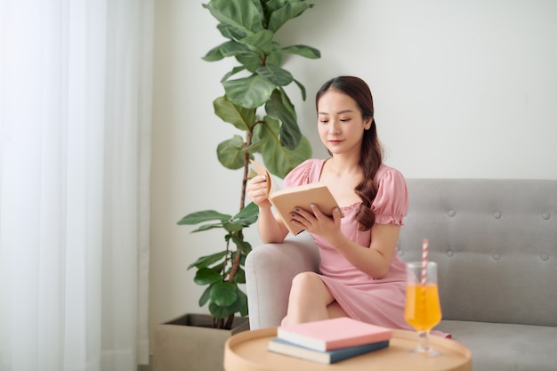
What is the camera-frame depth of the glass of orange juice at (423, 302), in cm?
137.7
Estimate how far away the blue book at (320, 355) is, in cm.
135.9
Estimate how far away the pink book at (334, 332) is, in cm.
138.9
